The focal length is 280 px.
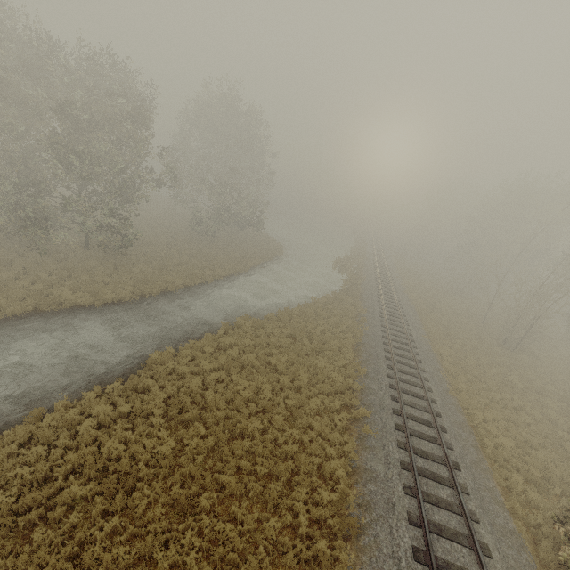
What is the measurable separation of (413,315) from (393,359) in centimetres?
1088

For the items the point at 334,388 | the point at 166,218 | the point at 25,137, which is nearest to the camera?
the point at 334,388

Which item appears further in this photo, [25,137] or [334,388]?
[25,137]

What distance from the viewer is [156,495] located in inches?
340

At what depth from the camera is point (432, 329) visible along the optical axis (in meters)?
25.8

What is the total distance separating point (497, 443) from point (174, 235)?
33918 mm

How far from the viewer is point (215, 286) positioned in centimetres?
2475

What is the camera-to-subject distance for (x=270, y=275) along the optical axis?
101 feet

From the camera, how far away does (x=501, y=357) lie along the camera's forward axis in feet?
76.7

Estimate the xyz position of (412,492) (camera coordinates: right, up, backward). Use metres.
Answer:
(4.48, -7.30, -10.00)

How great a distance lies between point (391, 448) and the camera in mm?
11719

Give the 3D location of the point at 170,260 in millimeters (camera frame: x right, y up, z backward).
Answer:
(-10792, 2310, -26875)

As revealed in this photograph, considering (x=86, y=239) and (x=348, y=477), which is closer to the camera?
(x=348, y=477)

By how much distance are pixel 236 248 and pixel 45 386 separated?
25.9 metres

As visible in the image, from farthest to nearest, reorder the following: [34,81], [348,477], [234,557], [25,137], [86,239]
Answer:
[86,239], [25,137], [34,81], [348,477], [234,557]

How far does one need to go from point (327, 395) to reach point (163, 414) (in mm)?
7861

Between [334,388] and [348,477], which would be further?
[334,388]

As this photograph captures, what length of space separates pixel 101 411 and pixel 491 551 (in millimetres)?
13862

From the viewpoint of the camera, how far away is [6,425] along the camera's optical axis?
387 inches

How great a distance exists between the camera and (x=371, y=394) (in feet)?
48.9

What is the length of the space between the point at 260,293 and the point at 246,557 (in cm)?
1913

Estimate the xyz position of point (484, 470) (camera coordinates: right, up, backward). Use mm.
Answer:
(8380, -7783, -11945)

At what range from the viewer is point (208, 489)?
930 cm
